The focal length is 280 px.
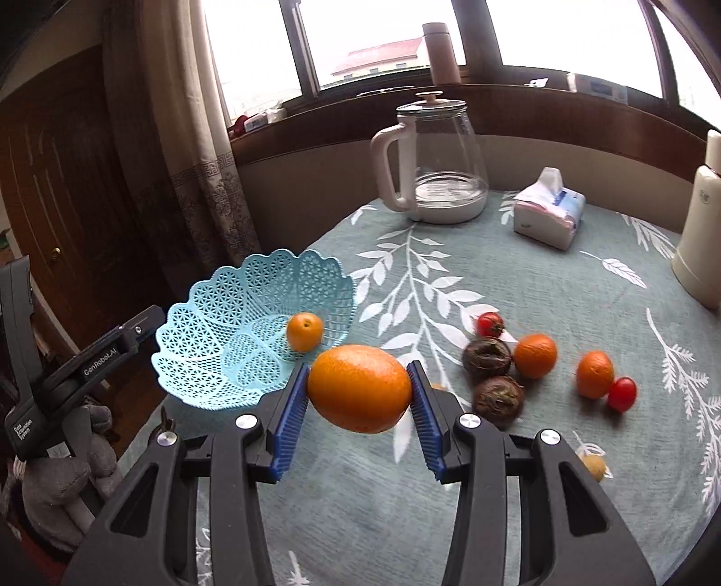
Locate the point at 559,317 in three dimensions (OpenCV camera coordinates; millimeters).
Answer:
(204, 20, 227)

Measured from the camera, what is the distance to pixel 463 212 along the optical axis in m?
0.40

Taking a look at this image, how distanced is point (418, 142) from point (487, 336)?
295mm

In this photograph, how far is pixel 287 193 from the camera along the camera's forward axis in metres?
0.85

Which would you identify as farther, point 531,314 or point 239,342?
point 239,342

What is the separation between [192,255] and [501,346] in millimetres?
1403

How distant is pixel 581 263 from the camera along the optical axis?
0.27m

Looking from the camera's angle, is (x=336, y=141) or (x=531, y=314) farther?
(x=336, y=141)

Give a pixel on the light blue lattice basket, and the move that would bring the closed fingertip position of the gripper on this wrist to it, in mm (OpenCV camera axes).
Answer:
[203, 334], offset (-180, 6, 154)

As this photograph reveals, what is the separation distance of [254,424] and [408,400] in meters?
0.06

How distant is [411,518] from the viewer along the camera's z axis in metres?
0.14

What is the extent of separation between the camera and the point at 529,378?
0.639ft

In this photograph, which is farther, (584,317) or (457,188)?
(457,188)

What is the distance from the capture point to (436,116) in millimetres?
321

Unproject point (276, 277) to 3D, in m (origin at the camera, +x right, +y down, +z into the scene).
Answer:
(-0.101, -0.024, 0.330)

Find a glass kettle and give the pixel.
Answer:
(433, 162)

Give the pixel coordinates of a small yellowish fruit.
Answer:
[595, 467]

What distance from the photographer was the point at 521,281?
10.74 inches

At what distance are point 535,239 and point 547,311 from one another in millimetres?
147

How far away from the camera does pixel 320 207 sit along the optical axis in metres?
0.82
